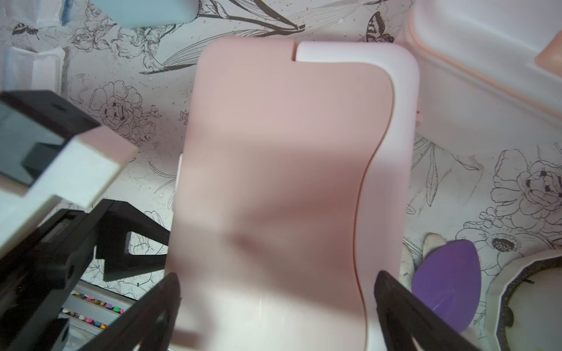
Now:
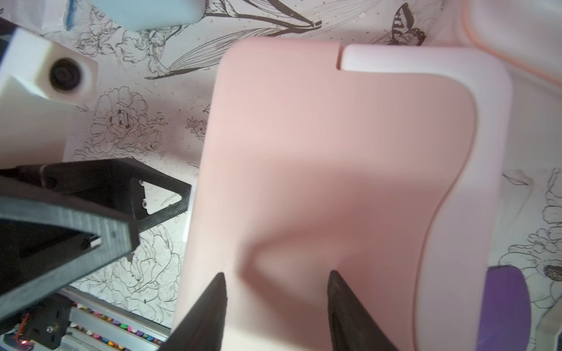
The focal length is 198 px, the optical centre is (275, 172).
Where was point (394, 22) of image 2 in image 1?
[368, 28]
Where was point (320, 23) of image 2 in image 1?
[303, 26]
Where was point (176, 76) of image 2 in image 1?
[170, 71]
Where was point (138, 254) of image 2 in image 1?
[131, 240]
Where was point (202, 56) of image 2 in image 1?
[195, 53]
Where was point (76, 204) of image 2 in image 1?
moved
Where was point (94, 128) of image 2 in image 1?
hidden
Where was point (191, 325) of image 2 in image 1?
on the gripper
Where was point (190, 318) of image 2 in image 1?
on the gripper
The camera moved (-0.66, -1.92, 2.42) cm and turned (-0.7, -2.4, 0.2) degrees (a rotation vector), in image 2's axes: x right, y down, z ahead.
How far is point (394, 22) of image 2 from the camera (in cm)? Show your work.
Same point in image 1: (368, 28)
Lens distortion: small, but non-square pixels can throw off triangulation
Estimated depth: about 24.6 cm
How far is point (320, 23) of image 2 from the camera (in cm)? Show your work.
Same point in image 1: (303, 26)
Lens distortion: small, but non-square pixels can throw off triangulation
Estimated depth: about 26.4 cm
